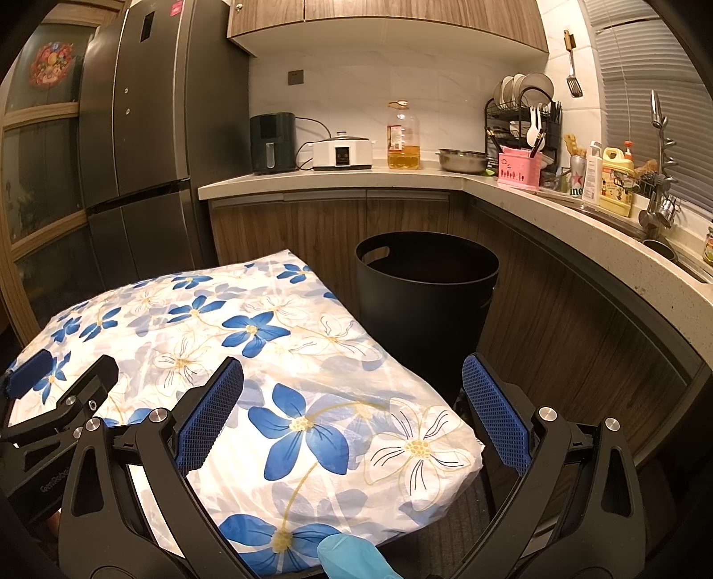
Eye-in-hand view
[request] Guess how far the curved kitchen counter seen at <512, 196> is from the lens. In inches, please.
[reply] Approx. 20.1 inches
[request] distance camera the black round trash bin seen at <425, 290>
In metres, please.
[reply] Approx. 0.307 metres
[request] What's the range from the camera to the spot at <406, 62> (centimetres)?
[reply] Approx. 107.8 centimetres
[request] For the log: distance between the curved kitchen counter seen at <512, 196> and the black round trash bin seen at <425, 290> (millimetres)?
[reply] Approx. 396 millimetres
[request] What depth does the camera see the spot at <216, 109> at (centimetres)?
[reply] Approx. 89.6 centimetres
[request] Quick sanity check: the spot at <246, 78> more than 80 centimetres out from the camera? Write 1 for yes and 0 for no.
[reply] 1
